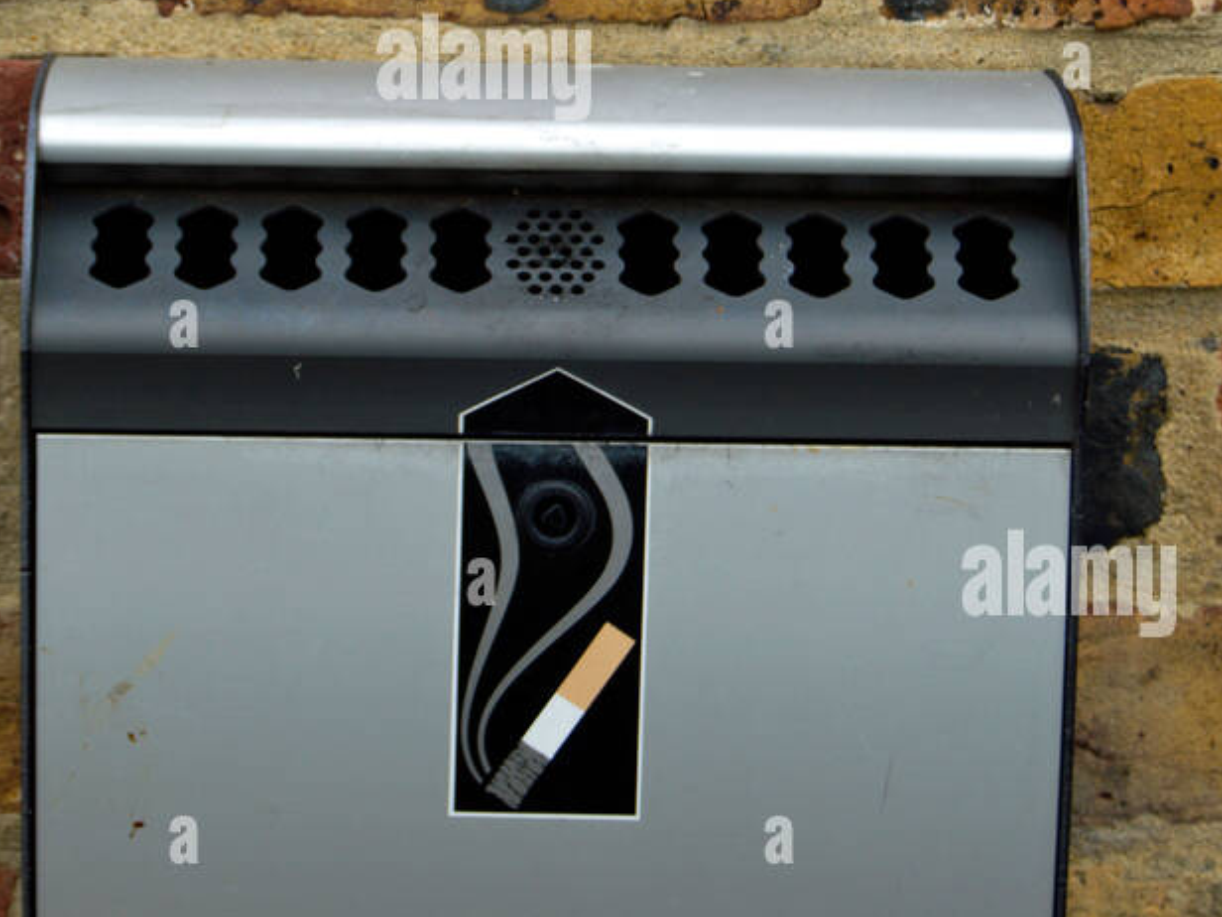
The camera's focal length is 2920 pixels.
- how long is the cigarette sticker @ [550, 608]
(A) 12 centimeters
(B) 3 centimeters
(C) 6 centimeters
(D) 24 centimeters
- (A)
- From this vantage point, how far off is the grey metal wall bin @ [544, 612]?
(A) 83 centimeters
(B) 52 centimeters
- (A)
- Planning a pinch grasp on the cigarette sticker @ [550, 608]: how wide is it?
(A) 5 centimeters
(B) 10 centimeters
- (A)
